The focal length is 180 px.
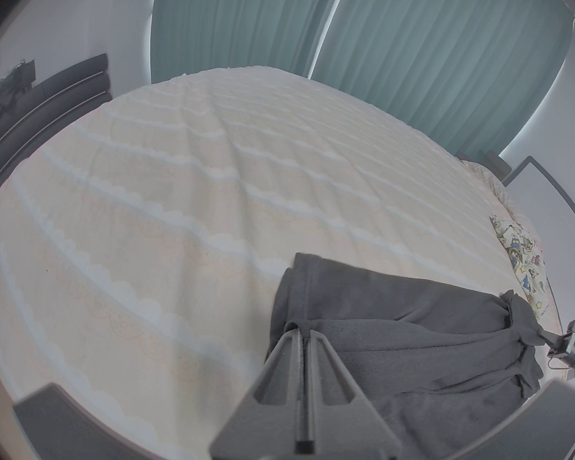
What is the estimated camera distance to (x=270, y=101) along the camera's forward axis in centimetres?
41.4

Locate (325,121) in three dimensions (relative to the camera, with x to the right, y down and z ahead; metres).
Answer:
(0.090, -0.271, 0.409)

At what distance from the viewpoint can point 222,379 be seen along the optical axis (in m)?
0.091

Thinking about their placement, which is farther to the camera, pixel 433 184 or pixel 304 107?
pixel 304 107

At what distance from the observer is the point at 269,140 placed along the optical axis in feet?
0.906

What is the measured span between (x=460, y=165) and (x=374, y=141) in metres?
0.858

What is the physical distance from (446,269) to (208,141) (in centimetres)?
39.2

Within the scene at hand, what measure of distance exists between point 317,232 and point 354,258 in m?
0.045

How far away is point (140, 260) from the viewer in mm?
123

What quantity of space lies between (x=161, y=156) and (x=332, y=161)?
0.250 meters

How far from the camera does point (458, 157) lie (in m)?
1.170

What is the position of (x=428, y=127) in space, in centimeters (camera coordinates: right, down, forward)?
(113.5, -87.4, 112.5)

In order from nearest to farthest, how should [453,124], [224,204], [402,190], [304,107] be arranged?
1. [224,204]
2. [402,190]
3. [304,107]
4. [453,124]

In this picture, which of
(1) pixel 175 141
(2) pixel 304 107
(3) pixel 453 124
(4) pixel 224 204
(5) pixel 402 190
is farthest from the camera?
(3) pixel 453 124

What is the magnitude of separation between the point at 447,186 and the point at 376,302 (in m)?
0.542

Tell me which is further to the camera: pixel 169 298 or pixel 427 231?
pixel 427 231

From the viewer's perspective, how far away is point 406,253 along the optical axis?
19.7 centimetres

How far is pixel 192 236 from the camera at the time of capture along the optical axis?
14.7 centimetres

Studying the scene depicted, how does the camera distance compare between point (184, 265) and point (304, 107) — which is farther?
point (304, 107)

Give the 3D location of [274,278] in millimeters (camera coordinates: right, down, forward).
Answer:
(-11, 39, 143)

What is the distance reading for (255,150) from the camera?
24.9 centimetres

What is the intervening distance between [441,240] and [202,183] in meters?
0.359

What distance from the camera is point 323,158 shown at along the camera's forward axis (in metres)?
0.280
